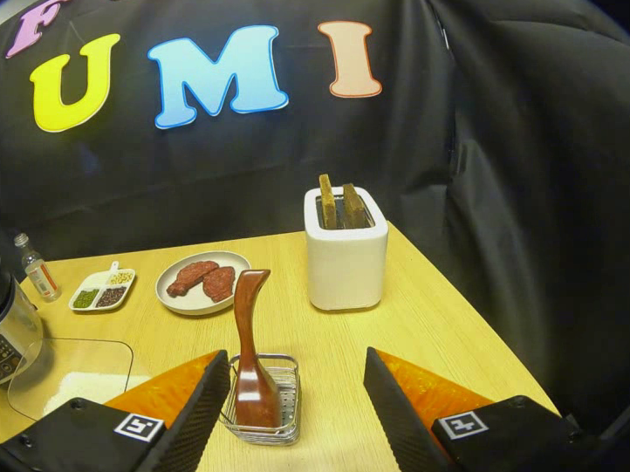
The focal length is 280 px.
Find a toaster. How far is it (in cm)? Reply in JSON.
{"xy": [345, 256], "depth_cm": 38.6}
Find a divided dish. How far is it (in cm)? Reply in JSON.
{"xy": [104, 290], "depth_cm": 51.0}
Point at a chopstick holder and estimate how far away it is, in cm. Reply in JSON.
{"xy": [263, 426], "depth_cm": 20.7}
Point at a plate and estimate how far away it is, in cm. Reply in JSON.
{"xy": [202, 282], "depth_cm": 54.5}
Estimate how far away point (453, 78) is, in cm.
64.3
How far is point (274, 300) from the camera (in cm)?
48.1
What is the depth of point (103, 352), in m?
0.360
